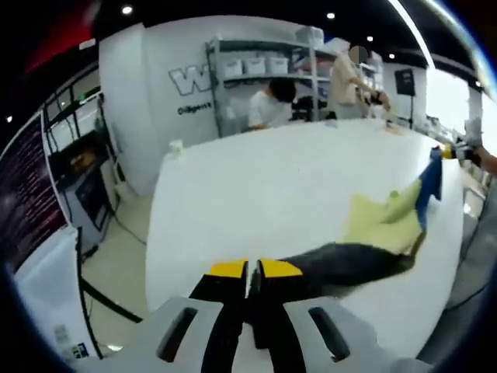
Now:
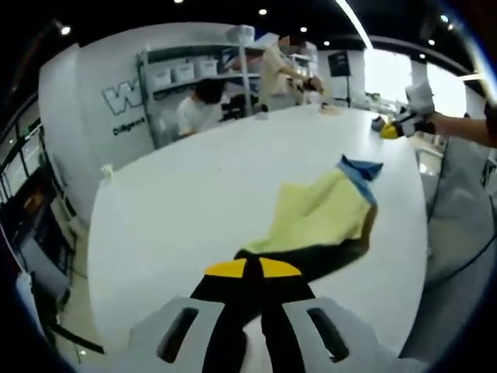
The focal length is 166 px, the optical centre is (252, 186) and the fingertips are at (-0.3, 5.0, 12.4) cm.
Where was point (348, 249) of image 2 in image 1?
[398, 263]
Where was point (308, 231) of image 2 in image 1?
[374, 242]
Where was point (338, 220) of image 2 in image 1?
[398, 236]
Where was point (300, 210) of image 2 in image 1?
[369, 222]
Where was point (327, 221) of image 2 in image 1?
[391, 234]
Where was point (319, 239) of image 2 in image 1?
[381, 250]
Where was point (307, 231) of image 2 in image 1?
[373, 241]
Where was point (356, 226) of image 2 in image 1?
[409, 245]
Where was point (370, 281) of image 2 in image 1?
[408, 293]
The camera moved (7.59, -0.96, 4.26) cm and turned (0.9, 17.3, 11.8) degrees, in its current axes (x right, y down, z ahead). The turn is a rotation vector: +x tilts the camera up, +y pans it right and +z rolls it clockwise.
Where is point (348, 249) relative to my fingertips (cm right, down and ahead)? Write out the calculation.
Same point in image 1: (398, 263)
Lens distortion: too large to triangulate
Estimated depth ~ 23.0 cm
Right of the camera ~ 16.0 cm
Down from the camera ~ 10.5 cm
From the fingertips = (right, down, depth) - fingertips = (16.0, 10.5, 23.0) - (-0.3, 5.0, 12.4) = (16.3, 5.5, 10.6) cm
Between the fingers? no
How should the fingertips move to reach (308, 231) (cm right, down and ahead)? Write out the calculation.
Same point in image 1: (374, 242)
Lens distortion: too large to triangulate
Estimated depth ~ 23.3 cm
Right of the camera ~ 8.4 cm
Down from the camera ~ 6.8 cm
From the fingertips = (right, down, depth) - fingertips = (8.4, 6.8, 23.3) - (-0.3, 5.0, 12.4) = (8.7, 1.8, 10.9) cm
Between the fingers? no
